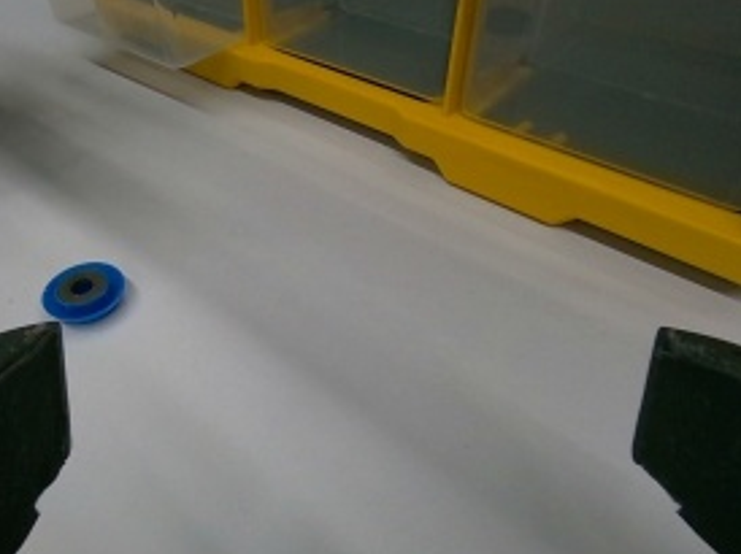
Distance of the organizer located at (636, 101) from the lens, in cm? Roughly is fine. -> The organizer located at (636, 101) sits about 20 cm away.
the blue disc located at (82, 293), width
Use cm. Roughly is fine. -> I'd put it at 3 cm.
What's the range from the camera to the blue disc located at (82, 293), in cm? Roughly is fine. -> It's 22 cm away.
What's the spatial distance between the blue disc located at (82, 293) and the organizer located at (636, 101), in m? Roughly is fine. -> Roughly 0.21 m in a straight line.
